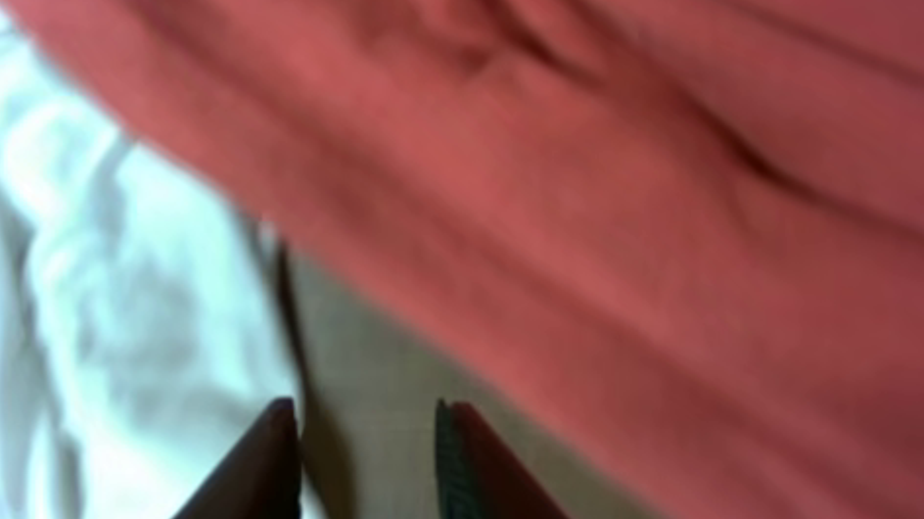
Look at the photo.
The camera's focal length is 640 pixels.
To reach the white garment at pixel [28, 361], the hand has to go left.
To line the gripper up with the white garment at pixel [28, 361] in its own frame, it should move 11.2 cm left and 5.9 cm down.
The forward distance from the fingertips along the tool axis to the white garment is 8.6 cm.
